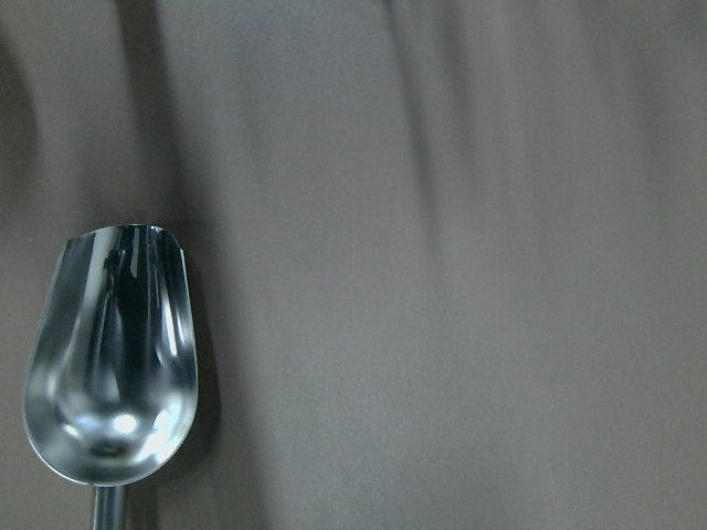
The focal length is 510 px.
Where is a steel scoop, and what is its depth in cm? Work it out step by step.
Position in the image: (111, 366)
Opposite edges: (27, 377), (198, 377)
Span in the image = 198 − 27 = 171 px
Actual span ≈ 9.5 cm
Depth = focal length × actual span ÷ span in the image = 510 × 9.5 ÷ 171 = 28.3 cm
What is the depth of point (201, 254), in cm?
32.2
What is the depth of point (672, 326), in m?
0.338
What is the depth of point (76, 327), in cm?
29.4
